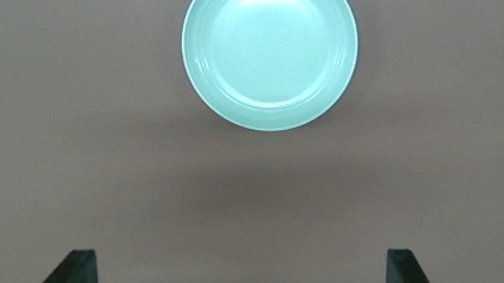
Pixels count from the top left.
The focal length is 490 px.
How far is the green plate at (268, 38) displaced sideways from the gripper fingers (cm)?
Right by 0.3 cm
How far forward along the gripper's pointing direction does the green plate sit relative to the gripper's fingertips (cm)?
41.2 cm
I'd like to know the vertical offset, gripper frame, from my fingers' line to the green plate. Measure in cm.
Up by 6.9 cm
